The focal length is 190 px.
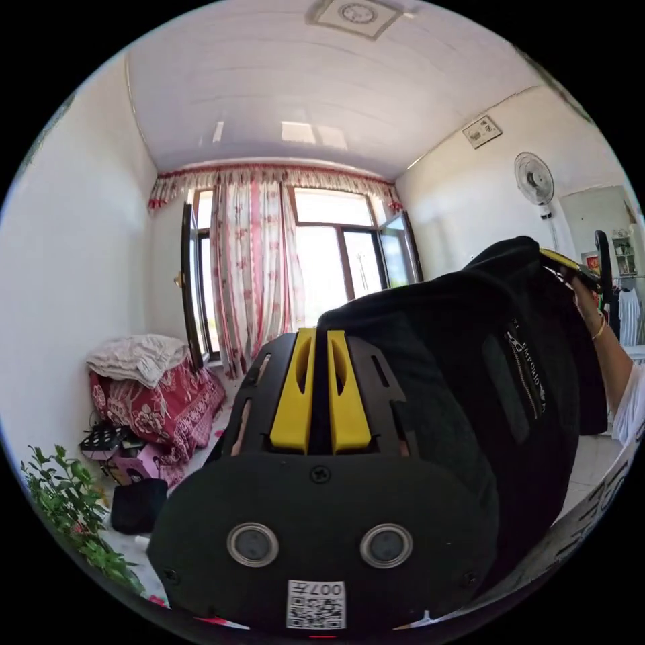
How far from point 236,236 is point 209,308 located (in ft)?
2.831

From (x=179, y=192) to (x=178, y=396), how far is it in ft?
6.636

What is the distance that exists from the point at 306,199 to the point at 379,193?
1137 mm

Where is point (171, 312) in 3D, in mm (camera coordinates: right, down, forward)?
(-1316, -137, 1308)

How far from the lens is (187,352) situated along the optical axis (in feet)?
4.264

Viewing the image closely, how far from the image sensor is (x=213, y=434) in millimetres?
1114

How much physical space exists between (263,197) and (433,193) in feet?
7.175

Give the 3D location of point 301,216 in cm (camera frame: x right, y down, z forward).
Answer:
(-30.7, -148.2, 224.0)

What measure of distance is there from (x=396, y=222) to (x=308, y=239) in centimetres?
129.2

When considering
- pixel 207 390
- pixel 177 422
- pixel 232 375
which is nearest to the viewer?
pixel 177 422

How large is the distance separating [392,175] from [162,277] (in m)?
3.332

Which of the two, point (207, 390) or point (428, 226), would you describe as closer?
point (207, 390)

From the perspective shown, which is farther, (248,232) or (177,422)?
(248,232)

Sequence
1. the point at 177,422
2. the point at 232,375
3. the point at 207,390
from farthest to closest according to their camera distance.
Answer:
the point at 232,375 → the point at 207,390 → the point at 177,422

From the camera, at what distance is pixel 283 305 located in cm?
203.6

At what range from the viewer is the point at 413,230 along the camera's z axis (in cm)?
231.6

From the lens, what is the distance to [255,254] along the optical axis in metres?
1.891

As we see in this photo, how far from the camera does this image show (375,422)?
0.217ft

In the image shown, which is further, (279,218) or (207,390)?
(279,218)

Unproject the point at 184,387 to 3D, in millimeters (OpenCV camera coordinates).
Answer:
(-1026, 434, 1117)

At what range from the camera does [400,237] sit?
242.3 cm

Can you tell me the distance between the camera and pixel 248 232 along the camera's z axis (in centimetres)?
183.7

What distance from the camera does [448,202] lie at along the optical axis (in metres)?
1.732
